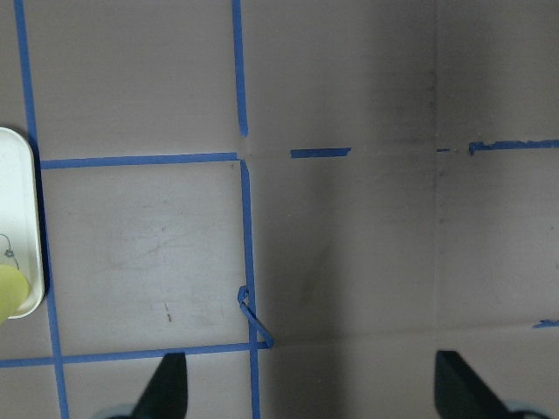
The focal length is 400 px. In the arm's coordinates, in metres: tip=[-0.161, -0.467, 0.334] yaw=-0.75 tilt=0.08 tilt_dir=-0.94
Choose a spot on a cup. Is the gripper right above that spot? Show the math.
Cup: pixel (14, 287)
Where the gripper would land: (271, 224)
Gap right in the image ≈ -0.290 m
Gap up in the image ≈ -0.060 m
Image right, in the arm's axes = (cos(yaw), sin(yaw)) = (cos(-0.75), sin(-0.75)) = (0.732, -0.682)
Image up, in the arm's axes = (-sin(yaw), cos(yaw)) = (0.682, 0.732)
Move = gap right · image right + gap up · image up = -0.290 · (0.732, -0.682) + (-0.060) · (0.682, 0.732) = (-0.253, 0.154) m
New position = tip + move = (-0.161, -0.467) + (-0.253, 0.154) = (-0.414, -0.313) m
Length of the move = √((-0.253)² + 0.154²) = 0.296 m
Lined up (within 0.02 m)? 0.296 ≥ 0.02, so no
